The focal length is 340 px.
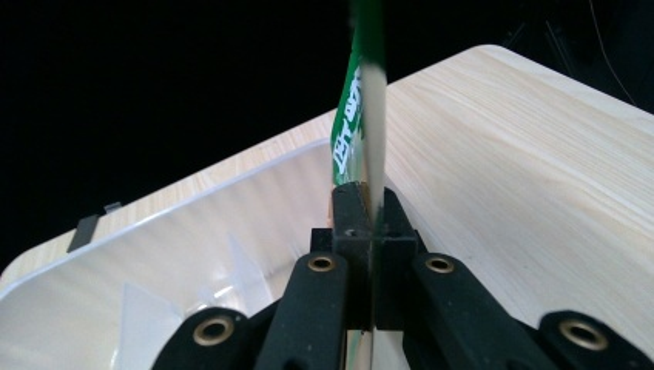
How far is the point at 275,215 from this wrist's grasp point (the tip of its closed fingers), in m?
0.131

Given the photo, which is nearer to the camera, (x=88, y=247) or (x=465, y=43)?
(x=88, y=247)

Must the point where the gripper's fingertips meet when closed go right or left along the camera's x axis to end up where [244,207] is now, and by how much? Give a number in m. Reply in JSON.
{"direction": "left", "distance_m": 0.063}

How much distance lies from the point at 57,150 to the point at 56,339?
2.414 ft

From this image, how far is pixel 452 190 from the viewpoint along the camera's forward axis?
280 mm

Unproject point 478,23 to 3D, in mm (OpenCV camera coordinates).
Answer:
(493, -522, 1078)

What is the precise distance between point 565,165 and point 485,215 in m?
0.082

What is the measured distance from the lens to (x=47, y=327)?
206 millimetres

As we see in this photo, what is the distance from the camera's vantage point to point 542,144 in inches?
11.43

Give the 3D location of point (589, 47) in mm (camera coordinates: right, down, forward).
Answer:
(861, -451, 1087)

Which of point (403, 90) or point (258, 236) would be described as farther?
point (403, 90)

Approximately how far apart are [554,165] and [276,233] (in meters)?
0.230

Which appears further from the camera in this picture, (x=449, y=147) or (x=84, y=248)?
(x=449, y=147)

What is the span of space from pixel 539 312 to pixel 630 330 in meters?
0.043

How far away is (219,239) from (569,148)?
0.290 meters

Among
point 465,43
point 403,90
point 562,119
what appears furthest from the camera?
point 465,43

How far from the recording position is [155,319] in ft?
0.778

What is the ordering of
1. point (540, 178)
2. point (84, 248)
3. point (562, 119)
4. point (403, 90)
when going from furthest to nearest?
point (403, 90), point (562, 119), point (540, 178), point (84, 248)

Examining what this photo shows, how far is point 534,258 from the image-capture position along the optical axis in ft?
0.742

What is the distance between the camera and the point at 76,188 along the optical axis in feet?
2.748

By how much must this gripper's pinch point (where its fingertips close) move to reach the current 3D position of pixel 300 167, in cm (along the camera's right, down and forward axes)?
(-2.6, -1.8, 10.7)

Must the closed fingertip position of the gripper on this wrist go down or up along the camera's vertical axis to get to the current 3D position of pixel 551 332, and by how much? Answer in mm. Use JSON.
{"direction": "down", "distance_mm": 17}

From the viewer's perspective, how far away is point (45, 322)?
20.4 centimetres

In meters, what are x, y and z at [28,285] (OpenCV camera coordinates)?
(-0.173, 0.059, 0.194)

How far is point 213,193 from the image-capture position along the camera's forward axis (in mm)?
209

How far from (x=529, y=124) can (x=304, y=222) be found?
0.229 meters

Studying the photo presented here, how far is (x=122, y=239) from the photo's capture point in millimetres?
203
